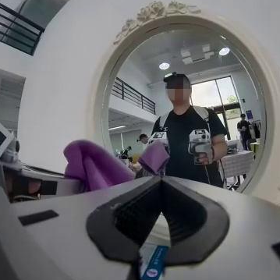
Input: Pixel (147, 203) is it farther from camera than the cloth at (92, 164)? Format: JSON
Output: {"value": false}
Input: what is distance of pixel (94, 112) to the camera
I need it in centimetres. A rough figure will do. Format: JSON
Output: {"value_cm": 36}
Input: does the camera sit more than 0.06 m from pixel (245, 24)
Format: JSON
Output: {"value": true}
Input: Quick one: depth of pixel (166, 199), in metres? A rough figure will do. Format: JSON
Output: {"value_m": 0.10}
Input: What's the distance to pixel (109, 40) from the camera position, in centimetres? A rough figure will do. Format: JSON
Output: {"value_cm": 34}
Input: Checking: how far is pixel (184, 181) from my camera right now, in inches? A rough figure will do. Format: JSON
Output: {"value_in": 4}
